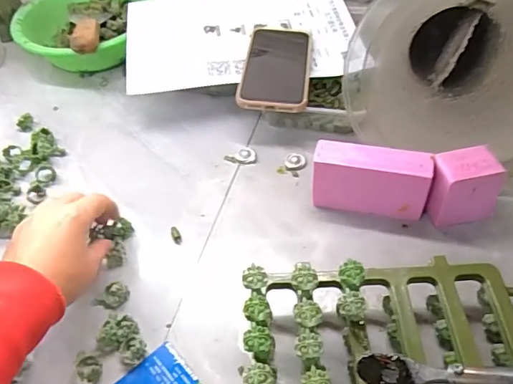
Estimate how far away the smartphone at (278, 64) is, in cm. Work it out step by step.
Opposite edges: (273, 27), (273, 111)
Real size parallel to the image plane ≈ 10.2 cm
Size in pixels = 111 - 27 = 84 px
Focal length ≈ 470 px
Depth = focal length × real size / size in pixels = 470 × 10.2 / 84 = 57.1 cm
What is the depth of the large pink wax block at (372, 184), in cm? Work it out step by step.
Opposite edges: (313, 171), (430, 187)
Real size parallel to the image plane ≈ 11.6 cm
Size in pixels = √((430 - 313)² + (187 - 171)²) = 118 px
Depth = focal length × real size / size in pixels = 470 × 11.6 / 118 = 46.2 cm
